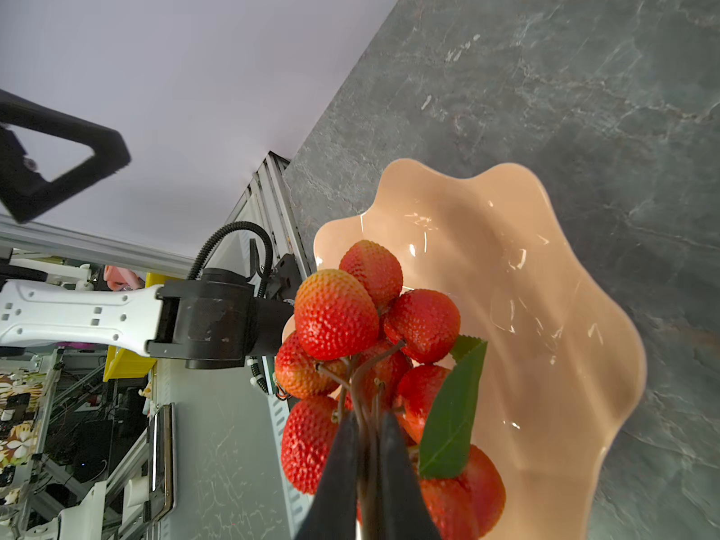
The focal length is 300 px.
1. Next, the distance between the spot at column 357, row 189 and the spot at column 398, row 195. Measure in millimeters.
127 mm
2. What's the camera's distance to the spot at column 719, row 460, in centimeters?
14 cm
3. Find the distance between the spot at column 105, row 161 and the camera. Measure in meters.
0.16 m
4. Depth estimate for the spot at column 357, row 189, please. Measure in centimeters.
37 cm
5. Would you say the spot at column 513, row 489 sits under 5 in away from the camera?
nope
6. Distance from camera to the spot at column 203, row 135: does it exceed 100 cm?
nope
